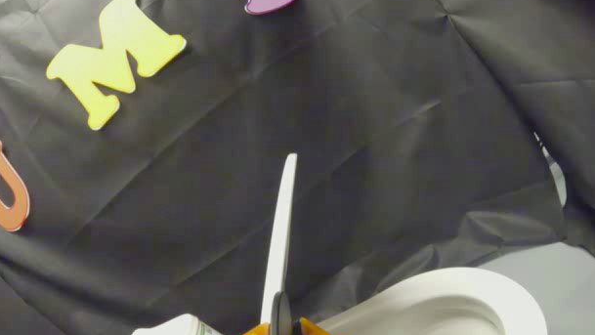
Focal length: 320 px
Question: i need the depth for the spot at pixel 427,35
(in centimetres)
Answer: 83.5 cm

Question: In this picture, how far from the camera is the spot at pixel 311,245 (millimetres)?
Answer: 1038 mm

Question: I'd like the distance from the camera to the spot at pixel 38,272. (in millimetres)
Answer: 910 mm

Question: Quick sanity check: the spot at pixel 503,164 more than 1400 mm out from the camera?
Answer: nope

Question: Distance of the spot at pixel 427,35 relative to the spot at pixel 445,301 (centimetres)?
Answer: 84.4 cm

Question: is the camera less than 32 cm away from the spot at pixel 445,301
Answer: nope

